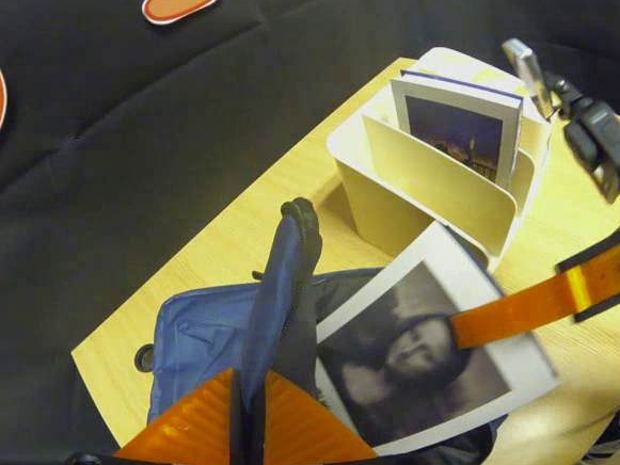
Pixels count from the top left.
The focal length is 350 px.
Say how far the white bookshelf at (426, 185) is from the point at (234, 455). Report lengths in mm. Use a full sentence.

Measured in 3D, the distance from the white bookshelf at (426, 185) to the point at (234, 455) is 448 millimeters.

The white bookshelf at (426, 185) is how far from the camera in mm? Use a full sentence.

The depth of the white bookshelf at (426, 185) is 457 millimeters.

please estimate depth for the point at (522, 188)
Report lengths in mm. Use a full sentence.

The camera is separated from the point at (522, 188) by 422 millimeters.

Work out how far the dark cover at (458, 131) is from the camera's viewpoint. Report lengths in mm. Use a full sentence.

The picture puts the dark cover at (458, 131) at a depth of 378 millimeters.

